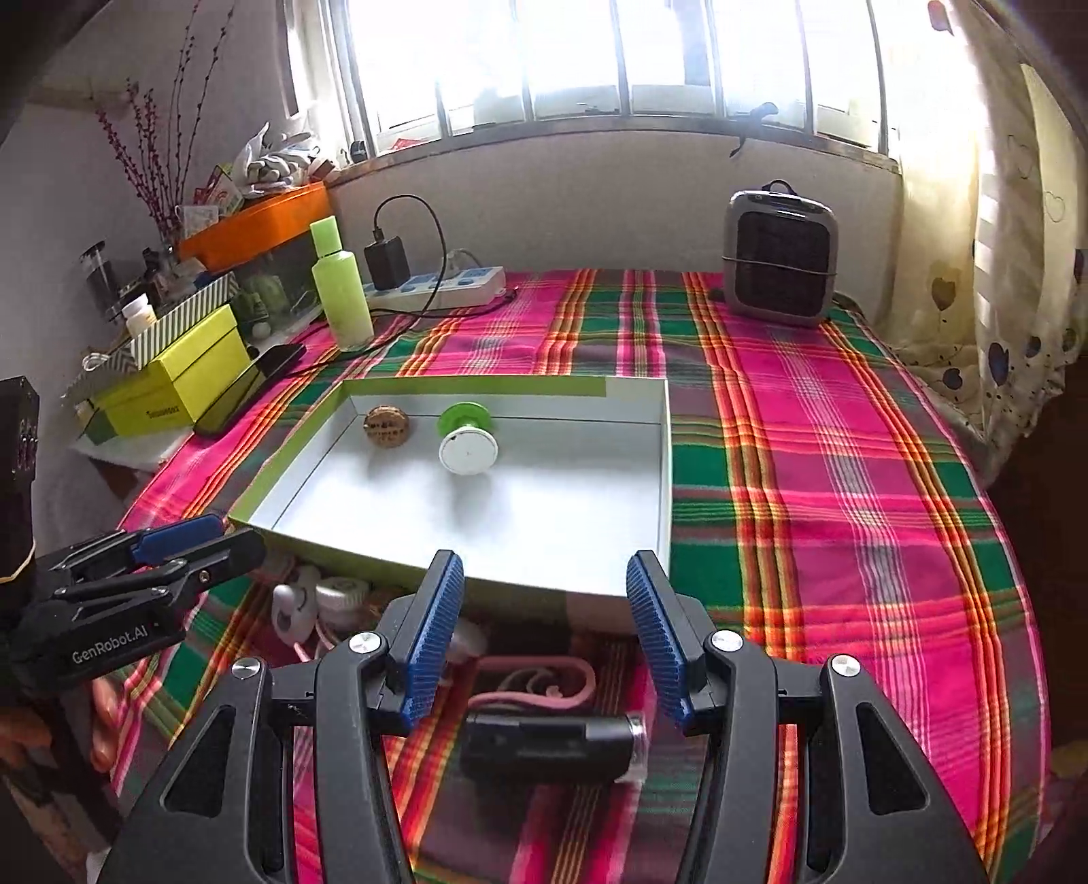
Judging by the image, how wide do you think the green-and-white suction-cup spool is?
0.030 m.
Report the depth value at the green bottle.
0.373 m.
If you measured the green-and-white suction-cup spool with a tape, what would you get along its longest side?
0.045 m.
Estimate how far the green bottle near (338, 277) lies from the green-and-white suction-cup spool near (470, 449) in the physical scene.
0.284 m.
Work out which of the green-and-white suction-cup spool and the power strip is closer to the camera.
The green-and-white suction-cup spool.
